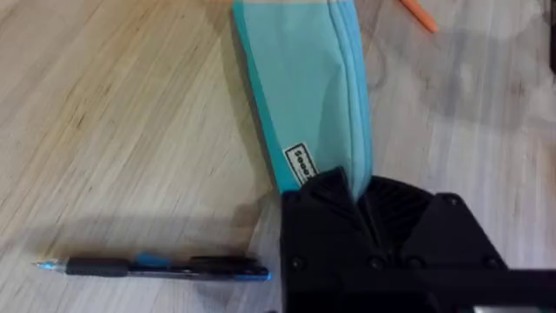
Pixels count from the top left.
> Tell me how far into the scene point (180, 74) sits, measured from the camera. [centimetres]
Approx. 26.4cm
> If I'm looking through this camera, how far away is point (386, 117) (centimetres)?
Approx. 31.5cm
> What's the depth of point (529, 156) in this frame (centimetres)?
Approx. 35.9cm
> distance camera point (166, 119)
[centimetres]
Approx. 24.9cm
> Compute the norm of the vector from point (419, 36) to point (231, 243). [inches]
Approx. 12.4in
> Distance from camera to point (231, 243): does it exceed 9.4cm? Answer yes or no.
Yes
